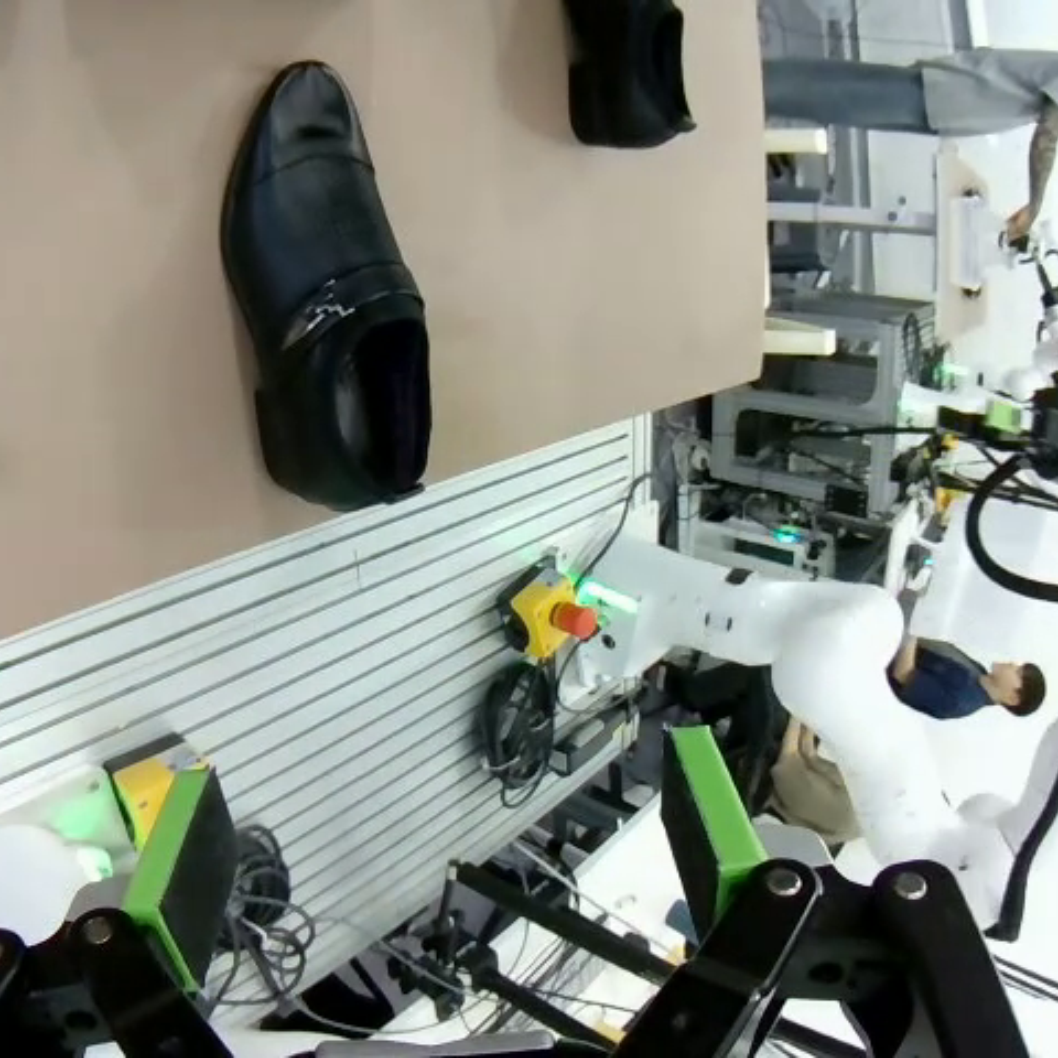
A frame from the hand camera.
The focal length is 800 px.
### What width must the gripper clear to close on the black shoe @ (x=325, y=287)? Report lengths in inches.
Maybe 3.9 inches.

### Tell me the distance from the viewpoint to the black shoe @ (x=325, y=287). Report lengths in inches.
16.6 inches.

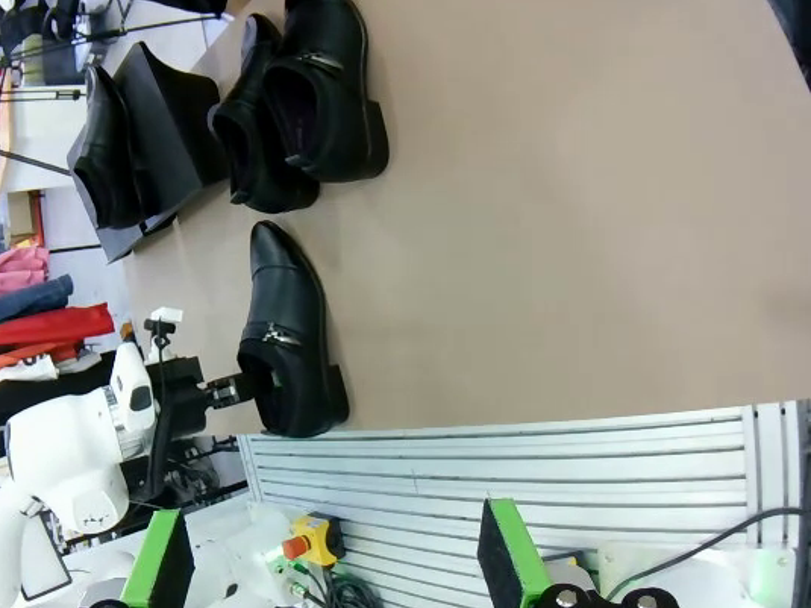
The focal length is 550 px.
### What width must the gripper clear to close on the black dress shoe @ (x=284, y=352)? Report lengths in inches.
Maybe 4.0 inches.

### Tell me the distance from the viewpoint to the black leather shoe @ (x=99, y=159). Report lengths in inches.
28.7 inches.

